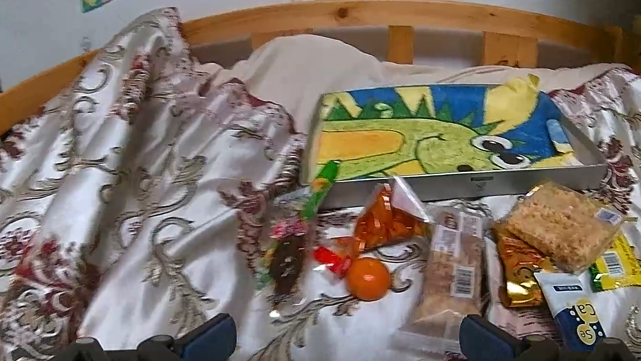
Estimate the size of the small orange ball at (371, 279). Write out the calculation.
True span ≈ 3.5 cm
Endpoints: (344, 279), (390, 279)
Apparent span = 390 - 344 = 46 px
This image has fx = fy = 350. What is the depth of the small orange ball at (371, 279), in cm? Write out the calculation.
Depth = focal length × true span / apparent span = 350 × 3.5 / 46 = 26.6 cm
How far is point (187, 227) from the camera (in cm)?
27.5
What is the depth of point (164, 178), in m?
0.376
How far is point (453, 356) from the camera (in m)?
0.213
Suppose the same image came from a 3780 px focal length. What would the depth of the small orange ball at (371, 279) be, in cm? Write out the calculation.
Depth = focal length × true span / apparent span = 3780 × 3.5 / 46 = 287.6 cm
